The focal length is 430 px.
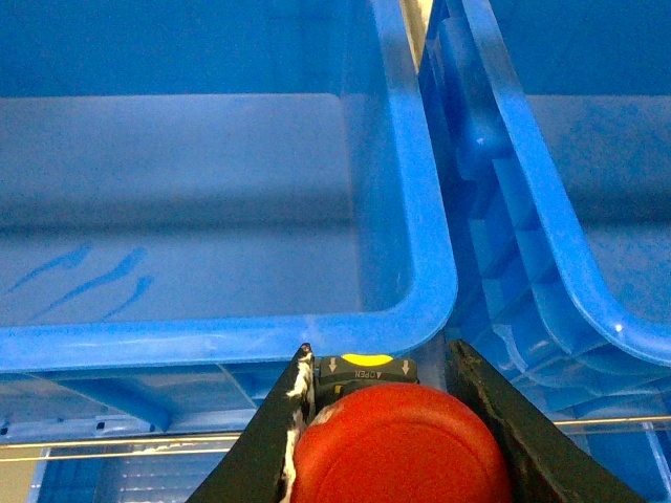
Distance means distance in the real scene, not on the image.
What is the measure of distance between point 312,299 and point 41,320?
197mm

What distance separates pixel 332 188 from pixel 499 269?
0.195 metres

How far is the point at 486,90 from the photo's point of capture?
7.93 inches

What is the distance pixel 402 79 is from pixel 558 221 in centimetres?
9.8

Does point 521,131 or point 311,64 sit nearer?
point 521,131

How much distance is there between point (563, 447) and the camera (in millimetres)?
66

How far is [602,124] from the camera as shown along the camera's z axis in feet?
1.397

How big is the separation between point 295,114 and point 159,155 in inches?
5.14

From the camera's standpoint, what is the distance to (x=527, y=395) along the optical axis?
0.796 feet

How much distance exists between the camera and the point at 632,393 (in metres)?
0.209

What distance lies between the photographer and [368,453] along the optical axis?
6.5 cm

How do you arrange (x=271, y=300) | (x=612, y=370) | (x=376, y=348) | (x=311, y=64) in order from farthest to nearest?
(x=311, y=64), (x=271, y=300), (x=612, y=370), (x=376, y=348)

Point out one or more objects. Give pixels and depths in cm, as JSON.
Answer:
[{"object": "red button", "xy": [398, 450], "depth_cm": 6.6}]

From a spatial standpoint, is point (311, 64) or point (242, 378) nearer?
point (242, 378)

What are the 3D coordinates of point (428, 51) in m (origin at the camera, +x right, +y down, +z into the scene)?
(0.060, -0.153, 0.303)

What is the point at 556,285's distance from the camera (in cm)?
15.4

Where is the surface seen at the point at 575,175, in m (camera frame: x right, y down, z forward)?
(0.216, -0.084, 0.397)

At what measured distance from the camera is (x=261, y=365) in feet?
0.475
